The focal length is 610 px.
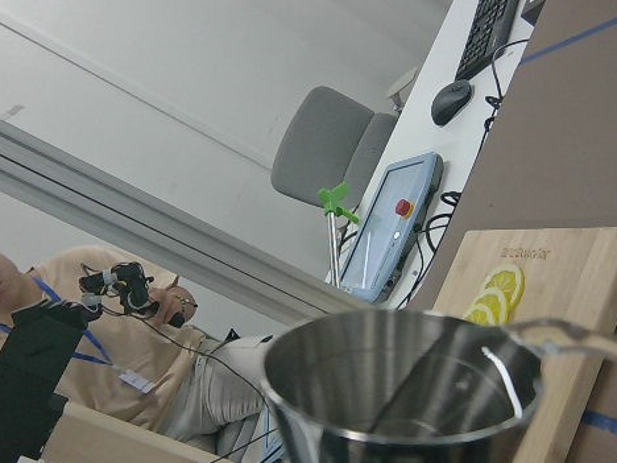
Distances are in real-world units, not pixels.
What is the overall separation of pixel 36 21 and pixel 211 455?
1.944m

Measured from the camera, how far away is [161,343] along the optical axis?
5.696 ft

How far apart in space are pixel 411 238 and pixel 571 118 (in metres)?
0.468

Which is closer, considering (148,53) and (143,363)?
(143,363)

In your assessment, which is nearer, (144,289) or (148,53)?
(144,289)

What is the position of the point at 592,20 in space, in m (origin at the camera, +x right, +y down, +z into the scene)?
(0.315, -0.234, 0.666)

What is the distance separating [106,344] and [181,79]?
1310 millimetres

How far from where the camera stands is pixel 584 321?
445 mm

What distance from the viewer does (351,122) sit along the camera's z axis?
219.2 cm

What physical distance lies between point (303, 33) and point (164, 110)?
2.392 feet

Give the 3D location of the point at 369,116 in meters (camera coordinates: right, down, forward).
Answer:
(0.222, -0.416, 2.213)

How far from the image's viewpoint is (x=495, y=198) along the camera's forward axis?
2.236 ft

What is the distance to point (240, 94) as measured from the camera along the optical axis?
2.688m

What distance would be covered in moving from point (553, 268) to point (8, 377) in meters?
1.035

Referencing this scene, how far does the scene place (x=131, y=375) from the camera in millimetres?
1696

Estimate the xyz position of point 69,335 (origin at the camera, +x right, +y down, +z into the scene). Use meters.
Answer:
(-0.457, 0.200, 1.197)

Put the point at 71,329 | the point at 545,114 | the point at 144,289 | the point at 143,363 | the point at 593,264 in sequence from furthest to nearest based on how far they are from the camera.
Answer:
the point at 143,363
the point at 144,289
the point at 71,329
the point at 545,114
the point at 593,264

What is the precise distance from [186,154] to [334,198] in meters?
1.395

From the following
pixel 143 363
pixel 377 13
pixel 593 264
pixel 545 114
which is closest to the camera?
pixel 593 264

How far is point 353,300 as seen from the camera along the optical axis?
0.687 m

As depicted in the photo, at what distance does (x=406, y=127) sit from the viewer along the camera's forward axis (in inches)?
55.57

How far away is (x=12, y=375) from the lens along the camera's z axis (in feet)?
3.825

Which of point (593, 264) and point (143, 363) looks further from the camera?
point (143, 363)
